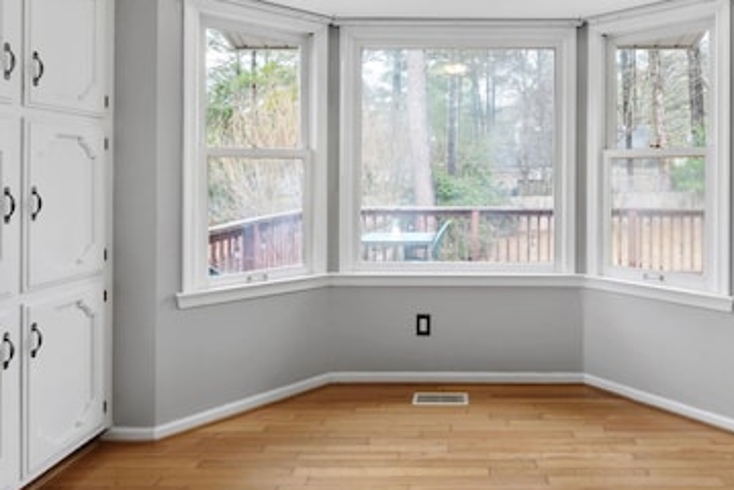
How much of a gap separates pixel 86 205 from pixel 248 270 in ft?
2.93

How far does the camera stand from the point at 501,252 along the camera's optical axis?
388cm

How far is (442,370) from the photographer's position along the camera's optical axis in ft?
12.8

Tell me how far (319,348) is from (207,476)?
1123 mm

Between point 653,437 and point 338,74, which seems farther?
point 338,74

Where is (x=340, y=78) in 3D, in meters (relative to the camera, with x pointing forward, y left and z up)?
(3.79, 0.14, 0.95)

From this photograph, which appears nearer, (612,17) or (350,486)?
(350,486)

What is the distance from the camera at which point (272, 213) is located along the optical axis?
3.73 metres

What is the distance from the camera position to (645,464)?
2.81 m

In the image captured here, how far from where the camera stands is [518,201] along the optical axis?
3.83 m

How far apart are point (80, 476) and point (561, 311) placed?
2.43 meters

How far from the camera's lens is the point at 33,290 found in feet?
9.04

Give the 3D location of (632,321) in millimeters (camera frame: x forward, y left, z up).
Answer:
(3501, -1423, -410)

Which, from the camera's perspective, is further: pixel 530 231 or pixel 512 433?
pixel 530 231

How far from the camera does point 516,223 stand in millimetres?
3847

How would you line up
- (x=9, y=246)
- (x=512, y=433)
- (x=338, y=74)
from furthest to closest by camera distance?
(x=338, y=74)
(x=512, y=433)
(x=9, y=246)

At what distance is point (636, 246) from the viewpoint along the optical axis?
3.53m

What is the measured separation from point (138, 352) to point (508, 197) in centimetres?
207

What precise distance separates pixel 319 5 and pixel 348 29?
0.36m

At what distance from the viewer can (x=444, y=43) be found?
373 cm

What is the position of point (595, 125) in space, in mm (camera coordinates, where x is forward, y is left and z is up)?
(3590, -1285, 667)

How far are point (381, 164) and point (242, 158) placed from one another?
80cm

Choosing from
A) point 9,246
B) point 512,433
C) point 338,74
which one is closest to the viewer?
point 9,246
